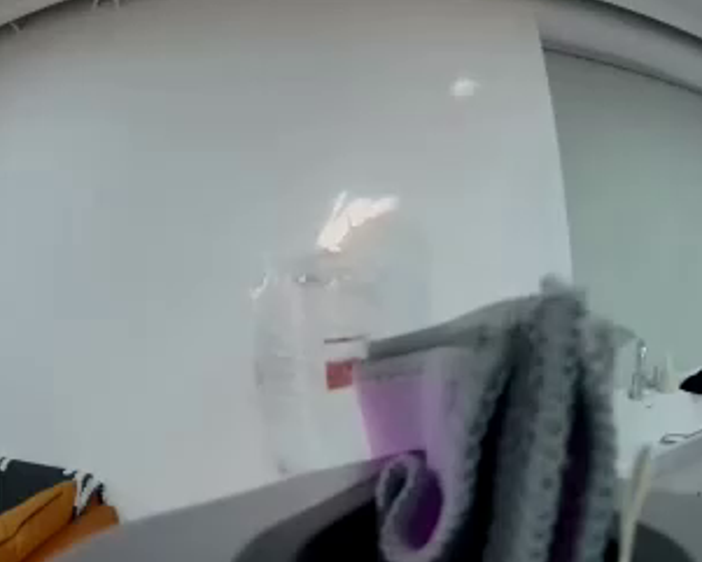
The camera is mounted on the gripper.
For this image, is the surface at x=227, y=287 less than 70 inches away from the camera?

yes

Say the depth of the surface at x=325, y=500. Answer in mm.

The depth is 81 millimetres.

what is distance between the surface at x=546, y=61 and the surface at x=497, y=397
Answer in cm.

Estimated: 199.7 centimetres.

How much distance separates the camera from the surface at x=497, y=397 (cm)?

Roughly 6.3 centimetres.

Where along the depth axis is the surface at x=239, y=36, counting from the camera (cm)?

Approximately 135.9 centimetres.

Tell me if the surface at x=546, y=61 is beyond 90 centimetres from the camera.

yes

